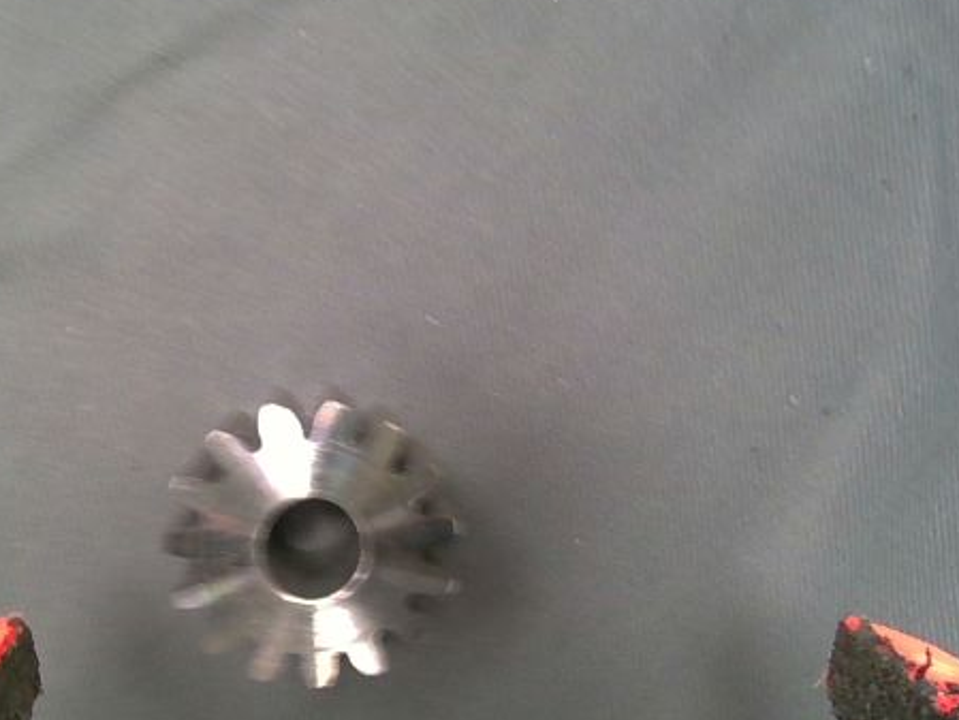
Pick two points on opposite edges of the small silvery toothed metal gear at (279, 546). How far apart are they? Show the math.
Actual size ≈ 4.5 cm
Opposite edges: (176, 554), (458, 533)
Size in the image = √((458 − 176)² + (554 − 533)²) = 283 px
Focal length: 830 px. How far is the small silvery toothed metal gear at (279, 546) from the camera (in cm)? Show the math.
Depth = focal length × actual size / size in the image = 830 × 4.5 / 283 = 13.2 cm
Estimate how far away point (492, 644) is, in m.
0.149
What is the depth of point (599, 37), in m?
0.135
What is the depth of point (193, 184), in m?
0.136
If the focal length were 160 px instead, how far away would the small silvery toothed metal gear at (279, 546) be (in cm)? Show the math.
Depth = focal length × actual size / size in the image = 160 × 4.5 / 283 = 2.5 cm
